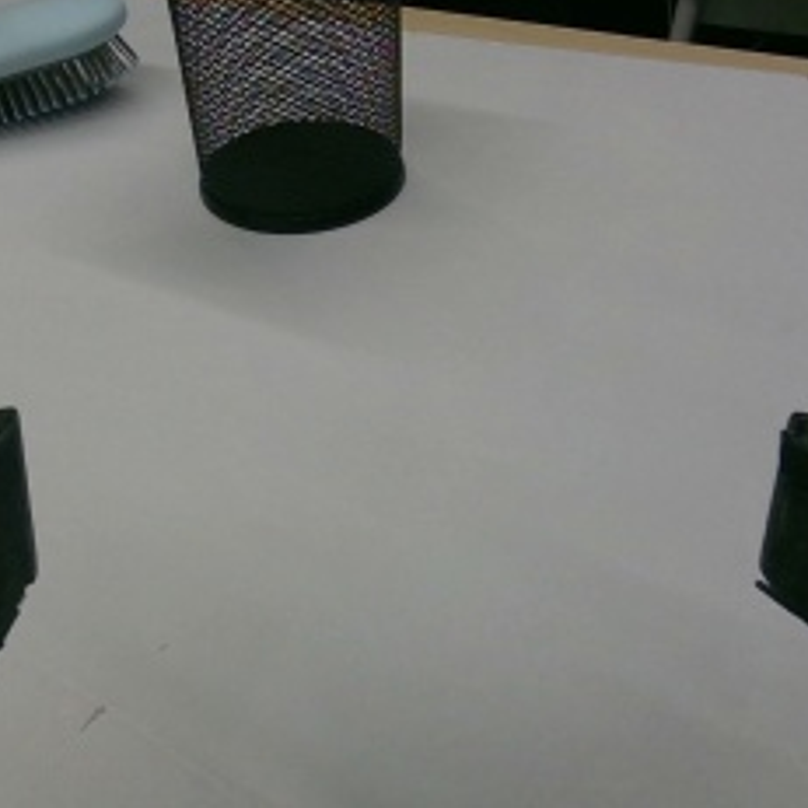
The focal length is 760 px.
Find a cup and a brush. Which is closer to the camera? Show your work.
Cup: at (285, 29), depth ≈ 23.4 cm
Brush: at (22, 61), depth ≈ 34.3 cm
Compare the depths: 23.4 < 34.3
Closer: cup
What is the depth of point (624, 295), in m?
0.243
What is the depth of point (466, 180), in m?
0.302
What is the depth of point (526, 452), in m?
0.199
